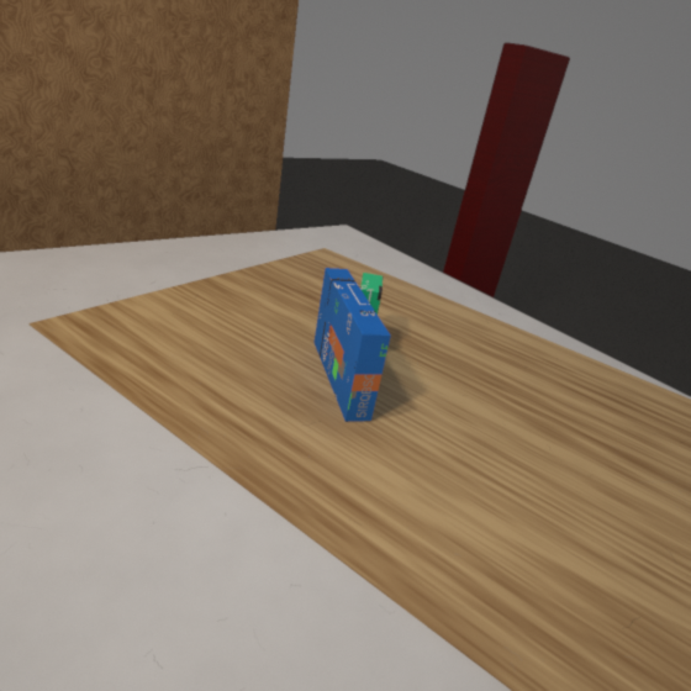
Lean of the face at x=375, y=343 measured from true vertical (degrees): 0
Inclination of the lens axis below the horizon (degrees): 28
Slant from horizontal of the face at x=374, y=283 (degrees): 0
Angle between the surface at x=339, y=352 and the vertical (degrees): 0
